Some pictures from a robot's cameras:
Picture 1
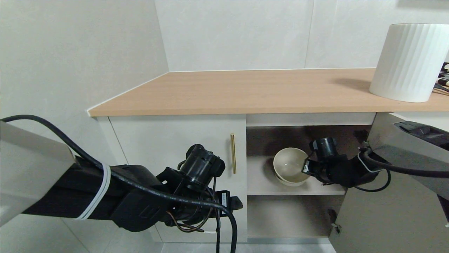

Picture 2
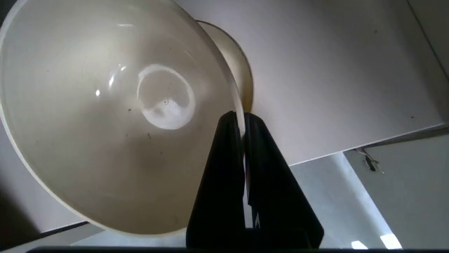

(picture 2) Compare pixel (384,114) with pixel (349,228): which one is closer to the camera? pixel (384,114)
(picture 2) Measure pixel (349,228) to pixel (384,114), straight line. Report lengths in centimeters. 47
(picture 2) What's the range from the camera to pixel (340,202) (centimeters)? 57
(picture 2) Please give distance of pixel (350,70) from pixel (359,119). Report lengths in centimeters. 5
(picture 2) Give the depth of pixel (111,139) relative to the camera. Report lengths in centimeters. 20
